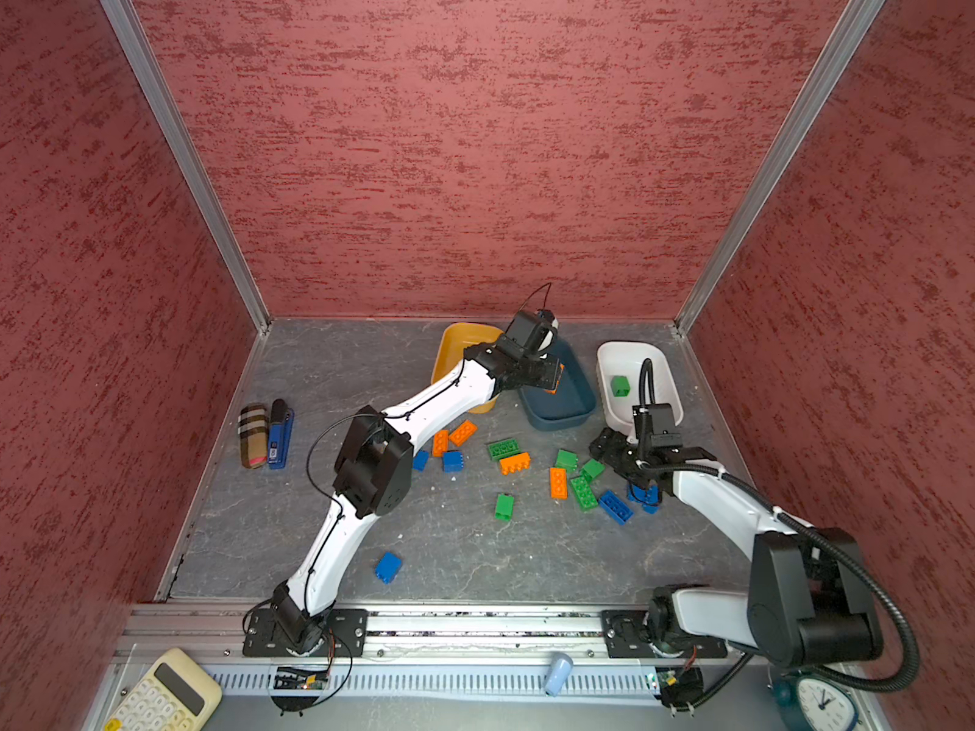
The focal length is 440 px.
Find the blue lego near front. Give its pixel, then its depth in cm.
(387, 565), 83.1 cm
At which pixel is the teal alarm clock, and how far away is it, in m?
(807, 695), 0.672 m
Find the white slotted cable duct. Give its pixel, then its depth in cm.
(640, 679), 71.7 cm
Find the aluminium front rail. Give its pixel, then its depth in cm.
(399, 636), 76.5 cm
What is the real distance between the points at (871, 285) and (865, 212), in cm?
12.2
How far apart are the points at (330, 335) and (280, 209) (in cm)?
34.7
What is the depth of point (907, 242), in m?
0.660
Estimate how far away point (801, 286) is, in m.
0.869
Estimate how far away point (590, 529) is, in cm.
87.6
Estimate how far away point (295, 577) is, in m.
0.648
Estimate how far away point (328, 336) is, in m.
1.206
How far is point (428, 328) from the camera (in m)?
1.225
